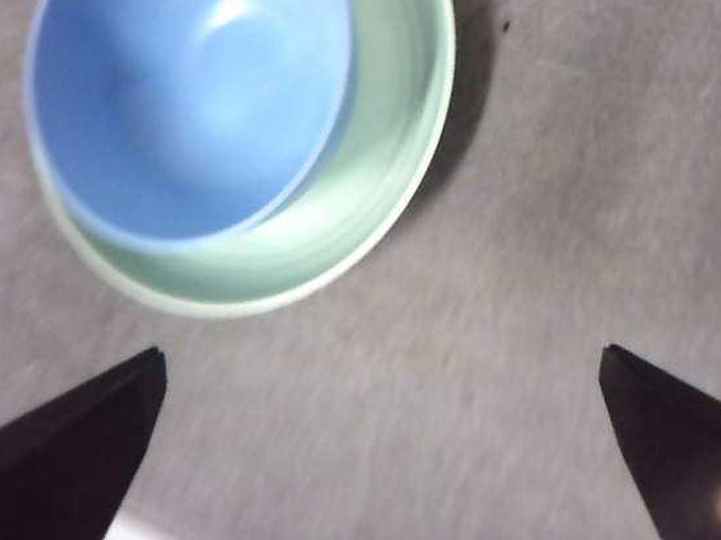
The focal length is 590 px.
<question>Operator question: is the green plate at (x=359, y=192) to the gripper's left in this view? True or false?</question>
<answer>true</answer>
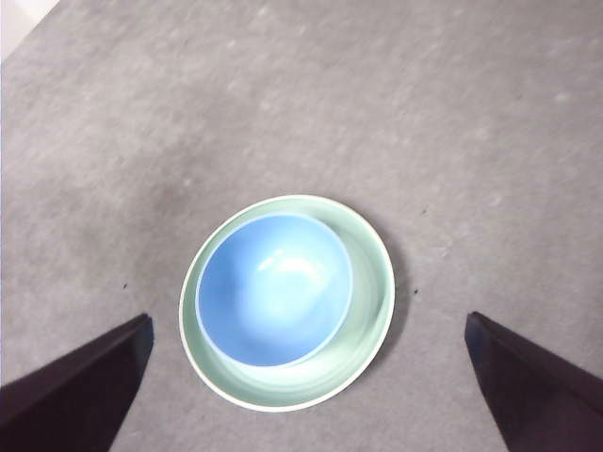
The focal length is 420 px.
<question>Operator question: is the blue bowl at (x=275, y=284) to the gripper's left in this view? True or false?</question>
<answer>true</answer>
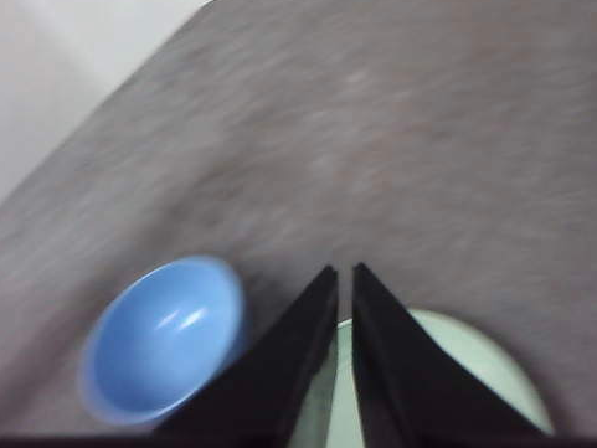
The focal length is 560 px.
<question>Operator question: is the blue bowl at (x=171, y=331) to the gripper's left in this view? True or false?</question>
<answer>true</answer>
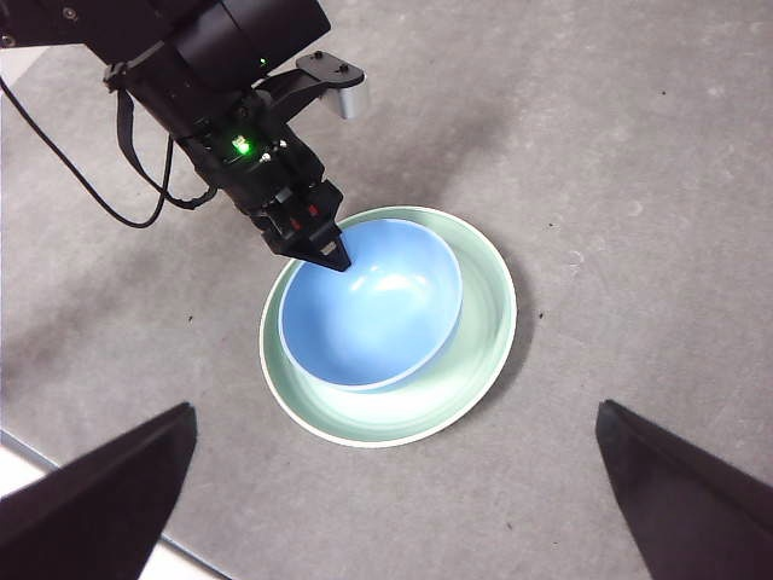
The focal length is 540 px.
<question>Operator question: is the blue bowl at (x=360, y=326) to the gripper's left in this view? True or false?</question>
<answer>true</answer>
